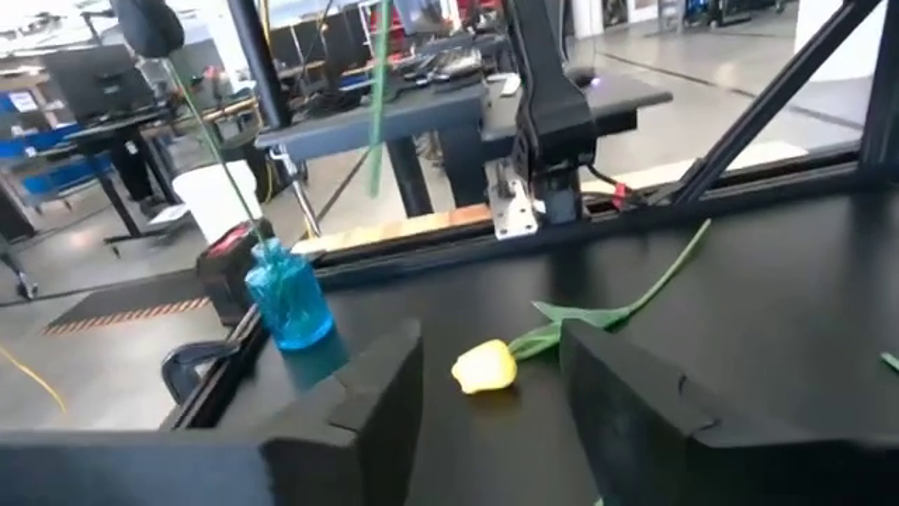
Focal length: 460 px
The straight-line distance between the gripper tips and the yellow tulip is 24.5 cm.
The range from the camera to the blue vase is 44.3 cm.
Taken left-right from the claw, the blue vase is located 17.8 cm left.
